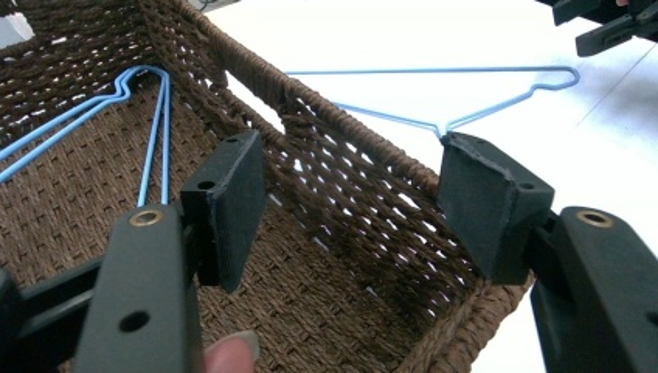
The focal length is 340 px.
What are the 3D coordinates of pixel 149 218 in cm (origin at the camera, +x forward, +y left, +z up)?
(7.7, 4.1, -0.7)

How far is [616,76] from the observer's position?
406 mm

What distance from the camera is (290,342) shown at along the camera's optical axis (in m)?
0.206

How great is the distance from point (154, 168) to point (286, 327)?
176 mm

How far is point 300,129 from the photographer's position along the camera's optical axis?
7.98 inches

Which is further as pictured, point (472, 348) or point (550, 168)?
point (550, 168)

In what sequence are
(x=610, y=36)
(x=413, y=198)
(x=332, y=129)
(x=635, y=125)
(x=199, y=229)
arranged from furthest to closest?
1. (x=635, y=125)
2. (x=610, y=36)
3. (x=332, y=129)
4. (x=413, y=198)
5. (x=199, y=229)

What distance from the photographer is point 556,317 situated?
0.229 feet

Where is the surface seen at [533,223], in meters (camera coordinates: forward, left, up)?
(0.079, -0.048, -0.009)

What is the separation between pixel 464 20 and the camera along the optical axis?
0.481 meters

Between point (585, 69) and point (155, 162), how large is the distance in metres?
0.501

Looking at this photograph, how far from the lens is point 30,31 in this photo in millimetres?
295

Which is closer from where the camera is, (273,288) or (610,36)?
(273,288)

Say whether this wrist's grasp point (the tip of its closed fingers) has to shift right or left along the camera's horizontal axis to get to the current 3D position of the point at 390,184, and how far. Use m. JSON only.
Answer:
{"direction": "right", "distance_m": 0.025}

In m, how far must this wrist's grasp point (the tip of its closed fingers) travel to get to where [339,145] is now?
0.078

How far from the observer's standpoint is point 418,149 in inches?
12.58

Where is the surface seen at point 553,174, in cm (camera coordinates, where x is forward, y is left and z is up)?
(30.7, -20.6, 1.1)

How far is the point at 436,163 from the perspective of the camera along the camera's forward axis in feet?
1.016

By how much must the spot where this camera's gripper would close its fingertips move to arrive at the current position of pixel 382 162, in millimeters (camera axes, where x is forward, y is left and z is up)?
(52, -21, 7)

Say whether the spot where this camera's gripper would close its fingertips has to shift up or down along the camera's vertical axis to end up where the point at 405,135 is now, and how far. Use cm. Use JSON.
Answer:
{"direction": "up", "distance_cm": 4.5}

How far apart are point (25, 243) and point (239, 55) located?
0.669ft

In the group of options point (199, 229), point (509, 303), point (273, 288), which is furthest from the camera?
point (273, 288)

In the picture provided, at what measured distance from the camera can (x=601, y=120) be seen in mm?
356

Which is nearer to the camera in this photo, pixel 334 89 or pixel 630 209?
pixel 630 209

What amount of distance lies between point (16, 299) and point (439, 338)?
126 mm

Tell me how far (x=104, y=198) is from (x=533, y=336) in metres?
0.327

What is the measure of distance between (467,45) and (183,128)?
36.5 centimetres
